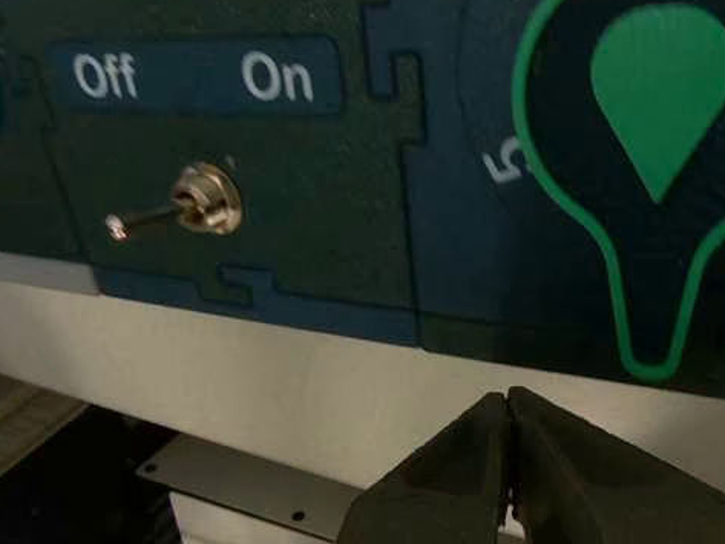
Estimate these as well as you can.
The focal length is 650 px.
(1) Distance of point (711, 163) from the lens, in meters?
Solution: roughly 0.083 m
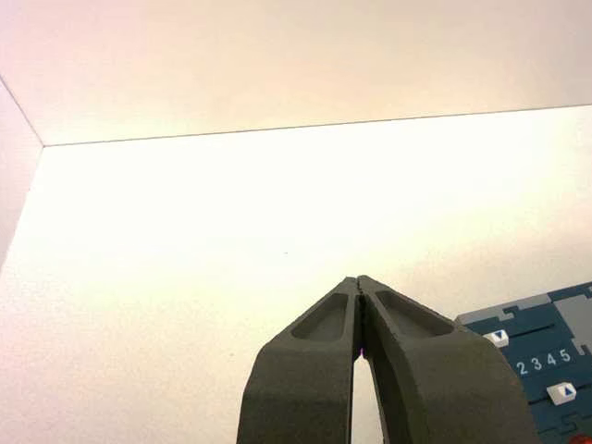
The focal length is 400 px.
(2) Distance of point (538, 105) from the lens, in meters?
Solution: roughly 0.675 m
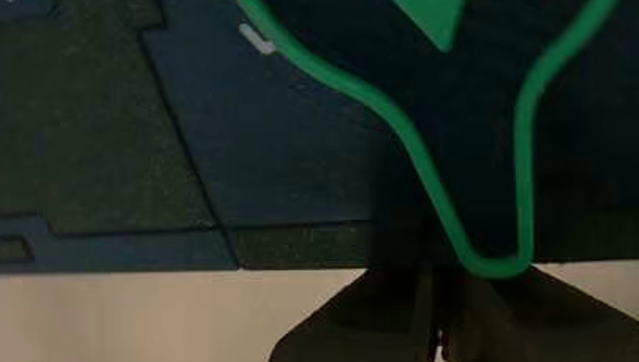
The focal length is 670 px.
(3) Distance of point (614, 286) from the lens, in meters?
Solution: roughly 0.211 m
